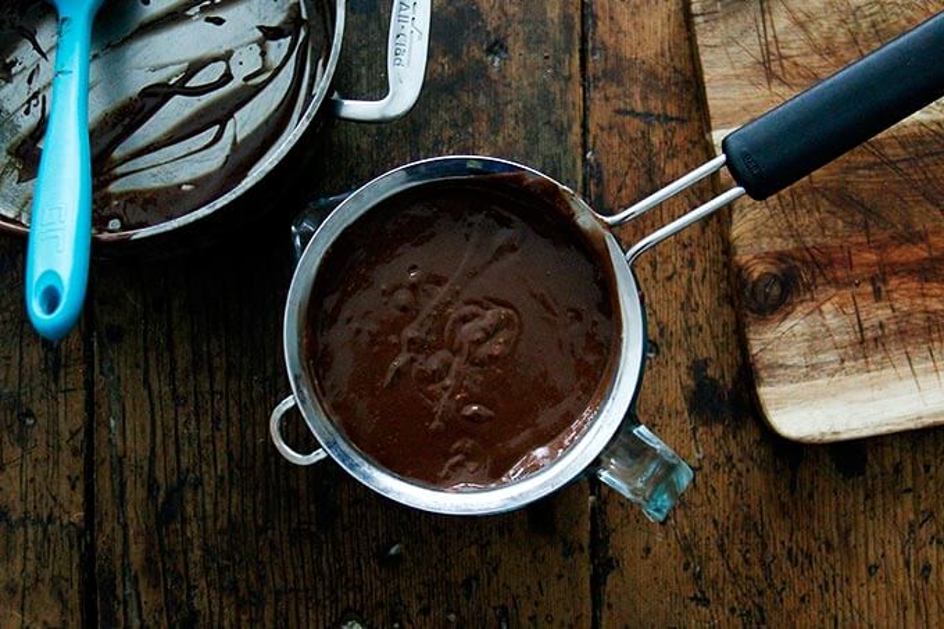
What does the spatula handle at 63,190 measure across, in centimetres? 2 centimetres
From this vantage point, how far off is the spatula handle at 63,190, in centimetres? 69 centimetres
